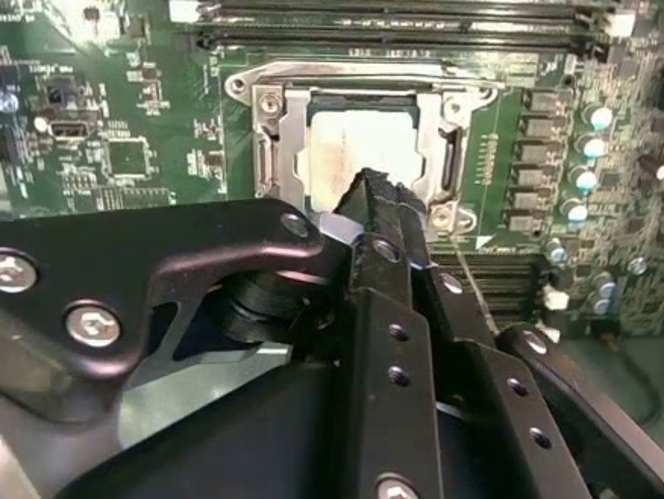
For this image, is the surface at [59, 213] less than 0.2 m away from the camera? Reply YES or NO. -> NO
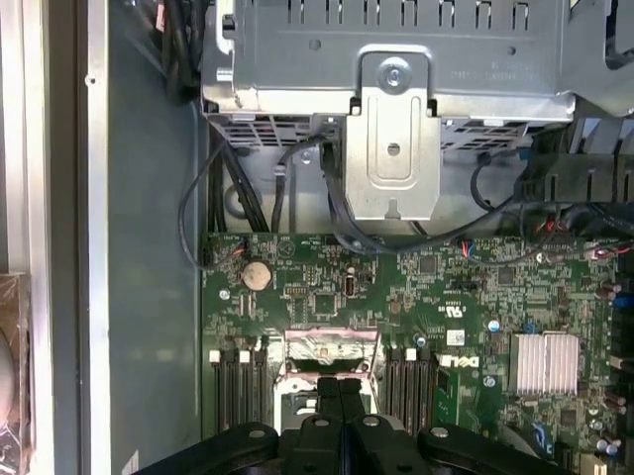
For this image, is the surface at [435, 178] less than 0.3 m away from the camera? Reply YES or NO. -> YES
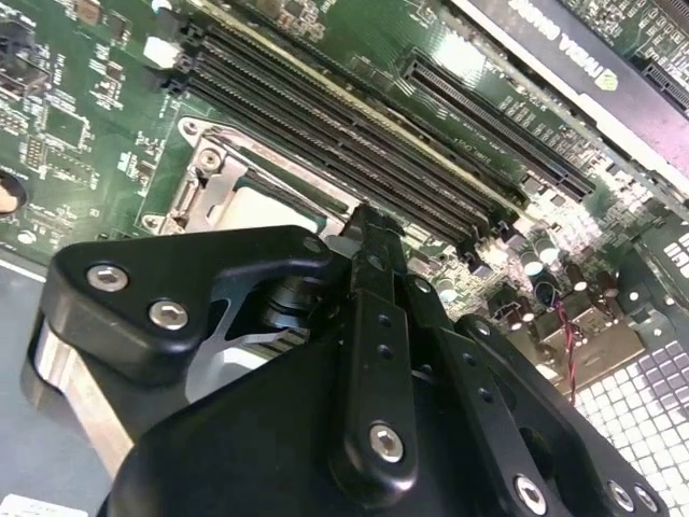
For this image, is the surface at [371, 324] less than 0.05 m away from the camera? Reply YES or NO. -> NO
